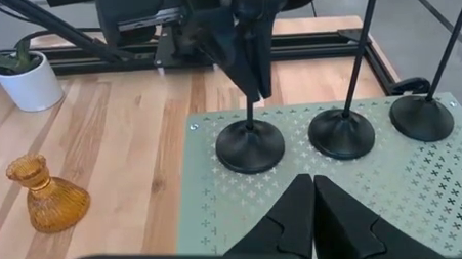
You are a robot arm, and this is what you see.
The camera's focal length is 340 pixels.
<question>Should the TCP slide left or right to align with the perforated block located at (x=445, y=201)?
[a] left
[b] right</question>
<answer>b</answer>
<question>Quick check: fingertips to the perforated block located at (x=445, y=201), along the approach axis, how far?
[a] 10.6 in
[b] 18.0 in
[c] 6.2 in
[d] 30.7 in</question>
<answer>c</answer>
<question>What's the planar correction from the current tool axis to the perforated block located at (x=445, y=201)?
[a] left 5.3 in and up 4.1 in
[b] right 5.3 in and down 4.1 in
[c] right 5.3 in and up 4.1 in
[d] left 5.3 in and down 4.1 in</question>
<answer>b</answer>
